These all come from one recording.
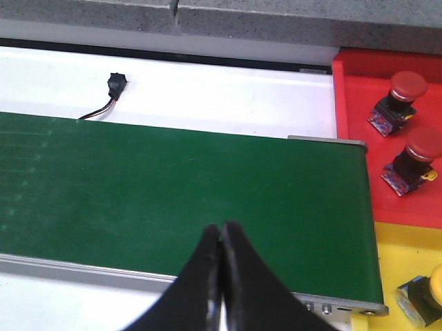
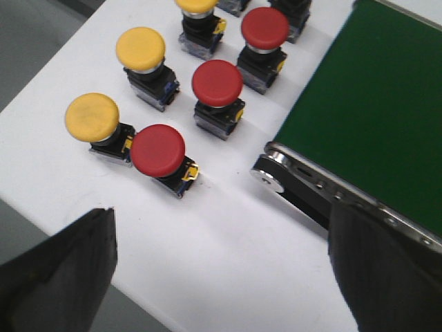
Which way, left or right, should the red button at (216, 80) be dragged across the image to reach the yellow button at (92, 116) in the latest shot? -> left
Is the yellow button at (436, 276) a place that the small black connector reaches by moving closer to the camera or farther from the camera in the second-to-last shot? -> closer
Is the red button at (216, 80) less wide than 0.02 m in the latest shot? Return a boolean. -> False
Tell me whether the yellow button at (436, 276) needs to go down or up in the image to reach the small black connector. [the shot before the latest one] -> up
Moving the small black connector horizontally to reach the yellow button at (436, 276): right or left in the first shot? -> right
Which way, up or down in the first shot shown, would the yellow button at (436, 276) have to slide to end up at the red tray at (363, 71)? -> up
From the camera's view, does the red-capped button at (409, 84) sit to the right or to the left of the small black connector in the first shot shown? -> right
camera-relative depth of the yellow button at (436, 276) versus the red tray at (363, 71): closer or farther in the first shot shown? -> closer
